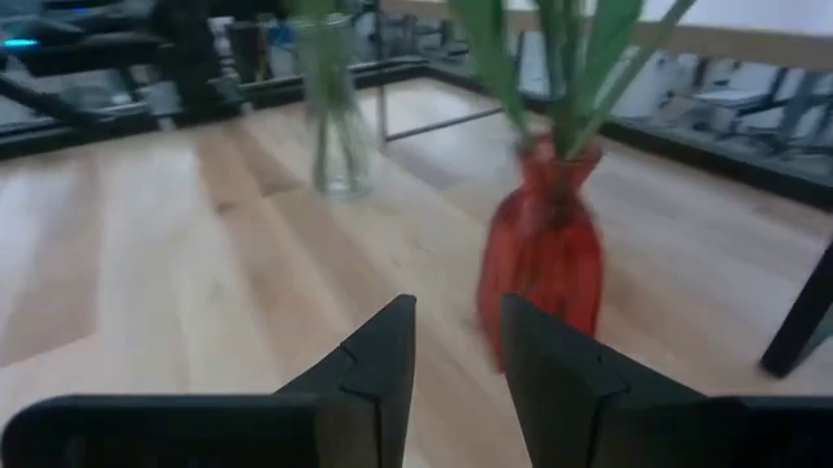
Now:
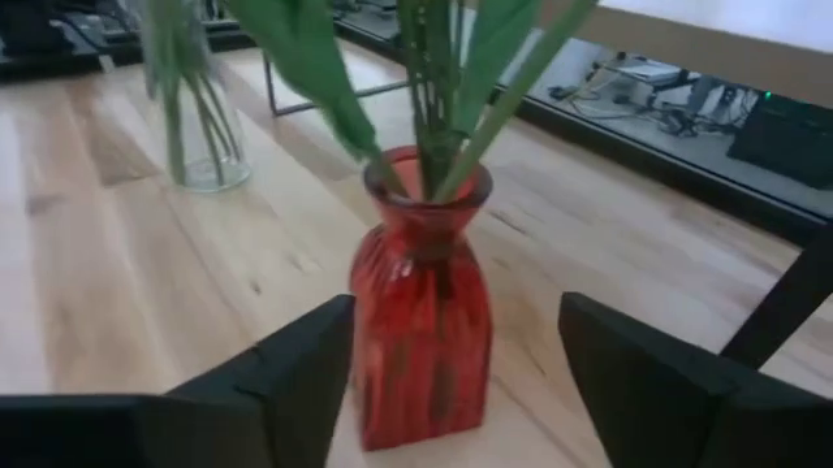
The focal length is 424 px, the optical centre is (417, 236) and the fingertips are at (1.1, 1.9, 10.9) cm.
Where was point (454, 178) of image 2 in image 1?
[583, 137]
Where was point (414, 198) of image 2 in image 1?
[549, 157]
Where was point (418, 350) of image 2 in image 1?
[545, 288]
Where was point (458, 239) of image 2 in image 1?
[579, 192]
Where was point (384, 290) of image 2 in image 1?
[520, 239]
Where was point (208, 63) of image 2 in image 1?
[350, 96]
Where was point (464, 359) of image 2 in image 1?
[580, 295]
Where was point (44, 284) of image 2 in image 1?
[242, 259]
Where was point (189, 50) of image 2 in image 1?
[337, 86]
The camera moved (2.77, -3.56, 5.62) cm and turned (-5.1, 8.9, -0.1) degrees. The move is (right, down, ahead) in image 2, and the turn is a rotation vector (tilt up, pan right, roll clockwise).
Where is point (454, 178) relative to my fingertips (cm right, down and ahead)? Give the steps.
Match in image 1: (583, 137)
Lens distortion: small
With the camera's turn undone = (583, 137) rotated by (5.1, -8.9, 0.1) degrees = (514, 102)
Shift in y = 102 - 178 = -76 px
Pixels from centre = 102 - 236 = -134 px
Depth = (focal length * move down - pixels from centre * move ahead) / shift = (424 * (-3.56) - (-134) * 5.62) / (-76) = (-1509.44 - (-753.08)) / (-76) = -756.36 / (-76) = 10.0 cm
Right of the camera = (x - centre x) * depth / focal length = (454 - 417) * 10.0 / 424 = 0.9 cm
Down from the camera = (y - centre y) * depth / focal length = (178 - 236) * 10.0 / 424 = -1.4 cm
Offset = (right, down, depth) - fingertips = (0.9, -1.4, 10.0) - (1.1, 1.9, 10.9) = (-0.2, -3.3, -0.9) cm
Between the fingers? no
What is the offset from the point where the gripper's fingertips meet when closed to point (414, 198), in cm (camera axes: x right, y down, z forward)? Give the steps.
Match in image 1: (549, 157)
Lens distortion: small
With the camera's turn undone = (549, 157) rotated by (5.1, -8.9, 0.1) degrees = (482, 121)
Shift in y = 121 - 198 = -77 px
Pixels from centre = 121 - 236 = -115 px
Depth = (focal length * move down - pixels from centre * move ahead) / shift = (424 * (-3.56) - (-115) * 5.62) / (-77) = (-1509.44 - (-646.3)) / (-77) = -863.14 / (-77) = 11.2 cm
Right of the camera = (x - centre x) * depth / focal length = (414 - 417) * 11.2 / 424 = -0.1 cm
Down from the camera = (y - centre y) * depth / focal length = (198 - 236) * 11.2 / 424 = -1.0 cm
Offset = (right, down, depth) - fingertips = (-0.1, -1.0, 11.2) - (1.1, 1.9, 10.9) = (-1.2, -2.9, 0.3) cm
Between the fingers? no
